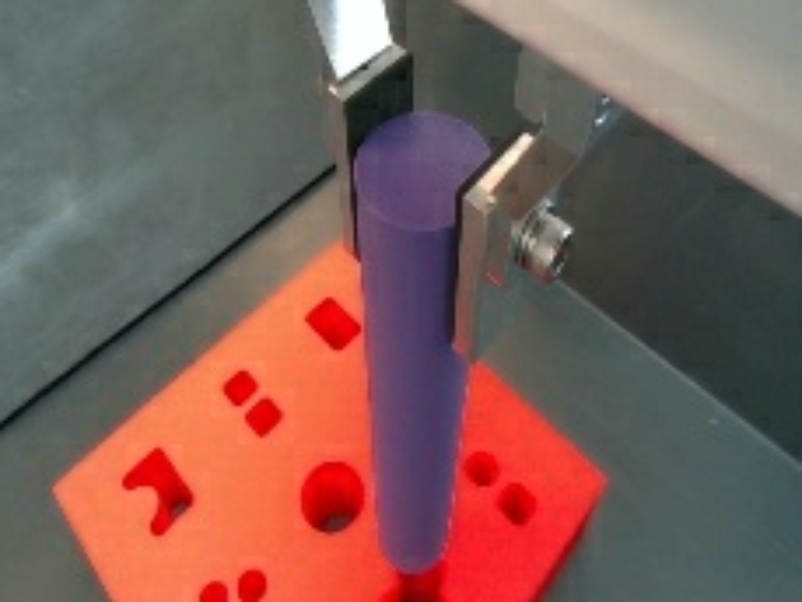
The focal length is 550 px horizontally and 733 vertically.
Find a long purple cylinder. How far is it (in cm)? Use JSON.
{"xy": [411, 173], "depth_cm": 12.2}
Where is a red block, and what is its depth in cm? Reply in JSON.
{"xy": [229, 523], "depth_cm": 29.8}
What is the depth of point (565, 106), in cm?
10.2
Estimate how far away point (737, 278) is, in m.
0.352
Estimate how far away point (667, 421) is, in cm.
38.7
